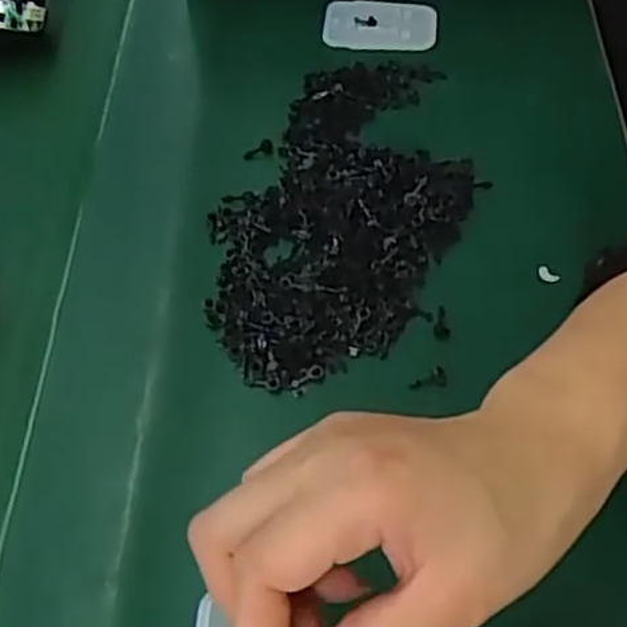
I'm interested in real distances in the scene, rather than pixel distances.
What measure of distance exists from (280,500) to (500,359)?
18.1 cm

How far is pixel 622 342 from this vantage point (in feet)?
0.880

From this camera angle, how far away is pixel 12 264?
43.4cm

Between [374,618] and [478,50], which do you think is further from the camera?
[478,50]

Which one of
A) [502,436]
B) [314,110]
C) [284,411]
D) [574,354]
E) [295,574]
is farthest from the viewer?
[314,110]

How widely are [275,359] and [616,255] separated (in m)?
0.153

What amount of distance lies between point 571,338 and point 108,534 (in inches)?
7.81

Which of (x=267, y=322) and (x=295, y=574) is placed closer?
(x=295, y=574)

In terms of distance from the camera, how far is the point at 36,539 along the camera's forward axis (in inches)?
12.86

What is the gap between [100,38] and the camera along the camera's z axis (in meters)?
0.522

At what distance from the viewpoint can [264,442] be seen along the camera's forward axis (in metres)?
0.356

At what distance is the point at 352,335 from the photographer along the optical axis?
1.244 feet

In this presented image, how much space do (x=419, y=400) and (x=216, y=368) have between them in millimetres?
95

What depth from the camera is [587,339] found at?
10.79 inches

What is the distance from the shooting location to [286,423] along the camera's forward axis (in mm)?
360

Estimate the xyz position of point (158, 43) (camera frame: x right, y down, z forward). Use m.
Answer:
(-0.099, -0.171, 0.506)

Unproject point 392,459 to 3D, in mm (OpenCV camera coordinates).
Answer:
(22, 40, 222)

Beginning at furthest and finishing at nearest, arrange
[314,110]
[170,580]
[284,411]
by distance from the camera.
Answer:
[314,110] → [284,411] → [170,580]

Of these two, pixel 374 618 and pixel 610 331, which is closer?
pixel 374 618

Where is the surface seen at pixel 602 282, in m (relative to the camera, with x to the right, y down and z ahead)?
(0.113, -0.012, 0.314)

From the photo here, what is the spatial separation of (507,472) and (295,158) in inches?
10.23

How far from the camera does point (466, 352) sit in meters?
0.377

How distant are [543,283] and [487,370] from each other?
6.0cm
